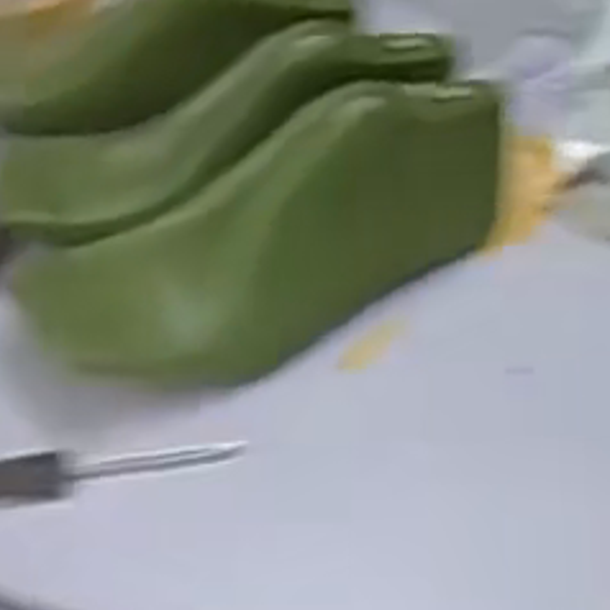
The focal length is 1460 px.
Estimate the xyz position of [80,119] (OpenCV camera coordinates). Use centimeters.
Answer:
(-11.3, -9.3, 73.2)

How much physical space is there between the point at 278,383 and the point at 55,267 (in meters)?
0.108

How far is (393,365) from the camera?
0.657m

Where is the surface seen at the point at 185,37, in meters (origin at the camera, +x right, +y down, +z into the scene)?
(-0.059, -0.133, 0.716)

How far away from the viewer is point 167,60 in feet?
2.364

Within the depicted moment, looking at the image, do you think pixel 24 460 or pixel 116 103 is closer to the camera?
pixel 24 460

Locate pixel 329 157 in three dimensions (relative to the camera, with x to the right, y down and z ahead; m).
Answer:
(0.011, -0.064, 0.633)

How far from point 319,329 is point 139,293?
8.2 cm

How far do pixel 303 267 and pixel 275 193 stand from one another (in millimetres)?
35

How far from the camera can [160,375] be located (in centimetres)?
62.7

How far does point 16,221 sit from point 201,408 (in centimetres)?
13.1

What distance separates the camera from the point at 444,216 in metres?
0.670

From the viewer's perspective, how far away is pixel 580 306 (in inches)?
26.50

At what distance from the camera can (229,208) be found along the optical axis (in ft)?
2.070

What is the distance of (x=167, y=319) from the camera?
62.8 cm

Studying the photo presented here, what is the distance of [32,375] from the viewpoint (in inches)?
24.59

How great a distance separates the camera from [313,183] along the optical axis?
0.632 meters

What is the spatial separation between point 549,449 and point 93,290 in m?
0.214

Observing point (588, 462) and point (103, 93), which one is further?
point (103, 93)

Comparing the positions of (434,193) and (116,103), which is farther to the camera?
(116,103)

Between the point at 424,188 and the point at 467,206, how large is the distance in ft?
0.110
